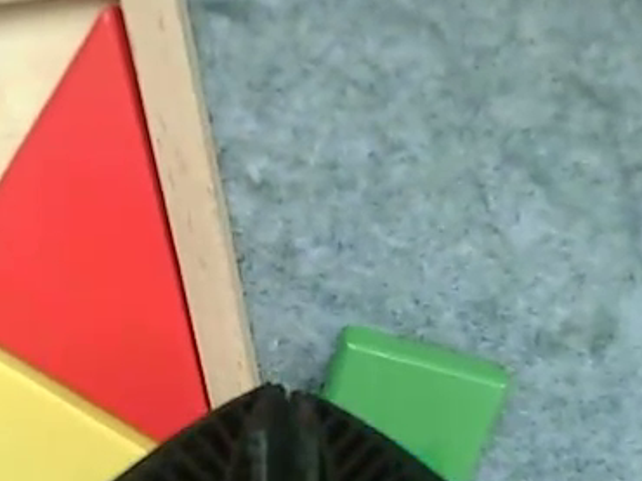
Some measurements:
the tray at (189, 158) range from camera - 14.2 cm
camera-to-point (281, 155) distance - 15.0 cm
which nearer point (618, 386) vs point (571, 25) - point (571, 25)
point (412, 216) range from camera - 15.3 cm
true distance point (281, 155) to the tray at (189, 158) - 1.8 cm
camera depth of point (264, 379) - 16.7 cm
